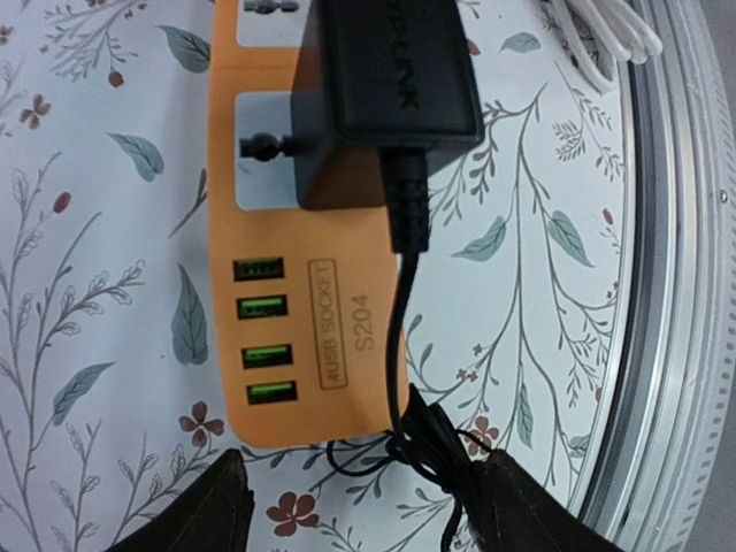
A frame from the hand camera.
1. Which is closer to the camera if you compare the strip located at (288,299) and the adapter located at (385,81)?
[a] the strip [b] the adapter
b
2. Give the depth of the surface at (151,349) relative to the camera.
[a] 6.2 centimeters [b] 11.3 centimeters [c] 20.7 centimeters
b
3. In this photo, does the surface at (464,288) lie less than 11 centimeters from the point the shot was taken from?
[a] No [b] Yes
a
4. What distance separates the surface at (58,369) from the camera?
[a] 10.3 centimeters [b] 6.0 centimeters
a
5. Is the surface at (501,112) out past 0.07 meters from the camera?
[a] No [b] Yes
b
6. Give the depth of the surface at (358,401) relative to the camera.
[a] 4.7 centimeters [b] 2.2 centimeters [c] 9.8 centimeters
c
